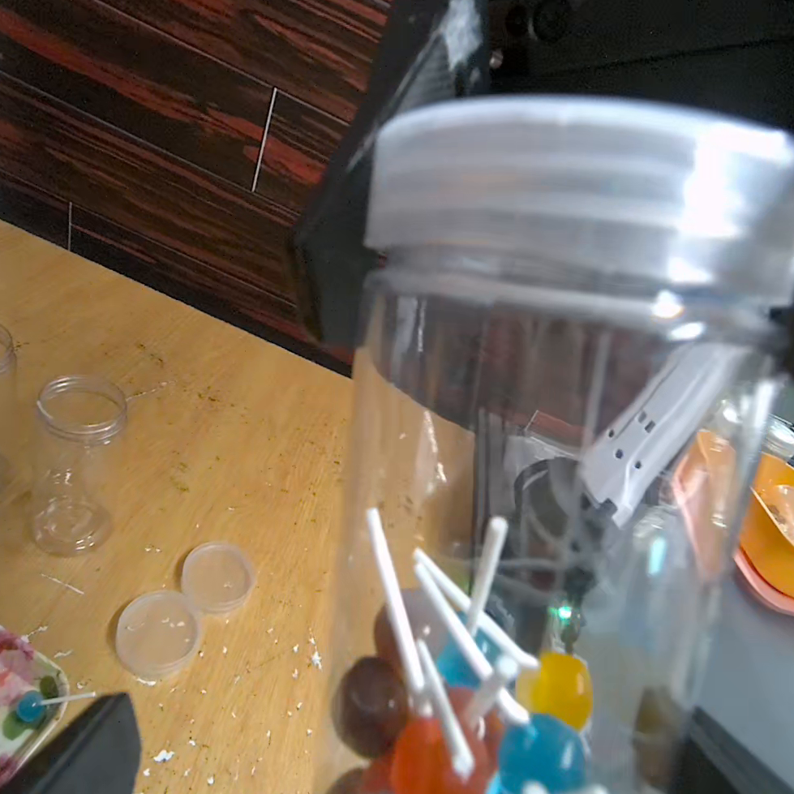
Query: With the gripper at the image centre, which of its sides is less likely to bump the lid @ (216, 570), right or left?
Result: right
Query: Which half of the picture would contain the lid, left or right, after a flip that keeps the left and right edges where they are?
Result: left
